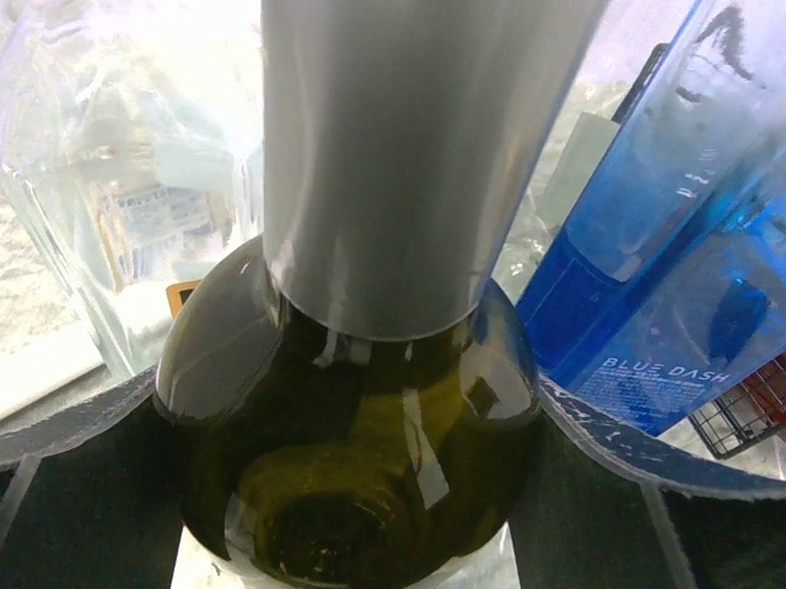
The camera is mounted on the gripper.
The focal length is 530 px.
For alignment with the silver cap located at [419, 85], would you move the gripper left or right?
Right
